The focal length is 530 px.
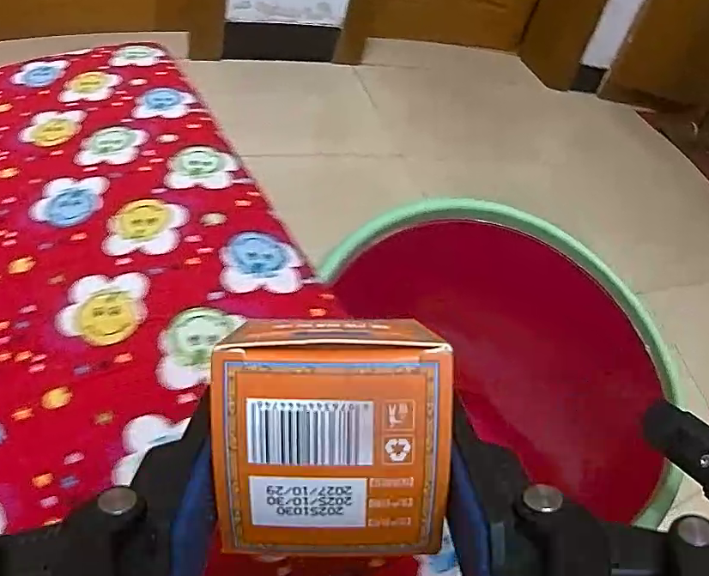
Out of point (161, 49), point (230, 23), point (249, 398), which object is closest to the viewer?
point (249, 398)

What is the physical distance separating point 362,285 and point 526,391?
184mm

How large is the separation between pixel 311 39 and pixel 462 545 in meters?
1.600

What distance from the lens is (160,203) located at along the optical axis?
246 mm

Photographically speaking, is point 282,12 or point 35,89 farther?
point 282,12

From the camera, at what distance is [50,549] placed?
2.55 inches

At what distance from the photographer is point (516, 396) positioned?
1.416 ft

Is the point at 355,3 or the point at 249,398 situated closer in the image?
the point at 249,398

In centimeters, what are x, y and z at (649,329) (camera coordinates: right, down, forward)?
(19.4, 2.9, 30.8)

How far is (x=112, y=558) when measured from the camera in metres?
0.061

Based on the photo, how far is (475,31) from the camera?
6.059 feet

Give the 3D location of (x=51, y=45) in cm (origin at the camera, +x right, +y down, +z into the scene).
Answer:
(-93.7, -74.6, 131.6)

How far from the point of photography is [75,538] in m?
0.062

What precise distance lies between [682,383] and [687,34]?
159.7 cm

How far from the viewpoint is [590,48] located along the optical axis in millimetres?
1745

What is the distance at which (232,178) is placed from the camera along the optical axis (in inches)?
10.57

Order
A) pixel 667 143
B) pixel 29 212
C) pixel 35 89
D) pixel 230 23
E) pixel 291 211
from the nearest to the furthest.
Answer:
1. pixel 29 212
2. pixel 35 89
3. pixel 291 211
4. pixel 230 23
5. pixel 667 143

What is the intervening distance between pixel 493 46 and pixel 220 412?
217.3 centimetres

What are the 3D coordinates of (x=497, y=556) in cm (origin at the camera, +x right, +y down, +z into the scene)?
(2.1, 4.0, 6.9)

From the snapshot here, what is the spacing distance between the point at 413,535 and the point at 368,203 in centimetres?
110.7

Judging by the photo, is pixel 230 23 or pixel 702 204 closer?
pixel 230 23

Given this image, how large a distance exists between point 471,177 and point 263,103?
58.4 centimetres

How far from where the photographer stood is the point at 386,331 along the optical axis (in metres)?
0.104
